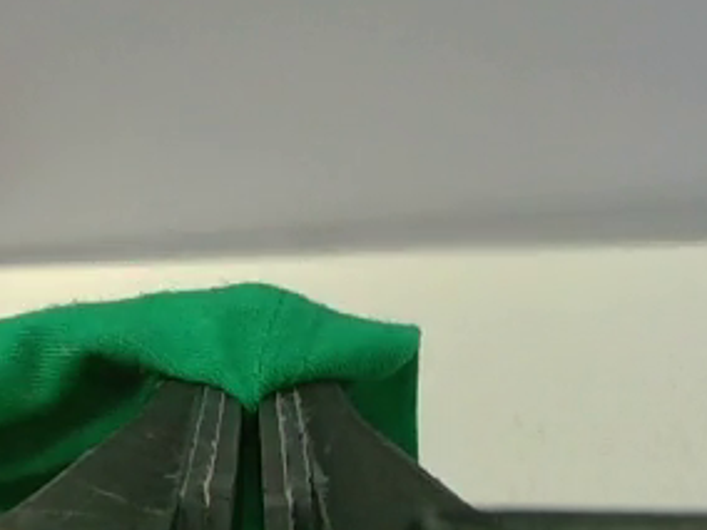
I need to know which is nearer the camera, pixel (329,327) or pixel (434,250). Pixel (329,327), by the look of it.
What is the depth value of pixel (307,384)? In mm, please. The depth is 117 mm.
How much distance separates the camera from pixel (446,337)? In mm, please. Its depth is about 793 mm.
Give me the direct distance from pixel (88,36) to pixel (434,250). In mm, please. roughly 341 mm
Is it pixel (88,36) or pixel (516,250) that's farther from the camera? My answer is pixel (516,250).
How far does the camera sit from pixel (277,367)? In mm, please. Roughly 119 mm.
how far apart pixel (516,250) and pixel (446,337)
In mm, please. Around 105 mm.
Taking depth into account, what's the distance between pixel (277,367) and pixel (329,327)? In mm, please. It comes to 12 mm.
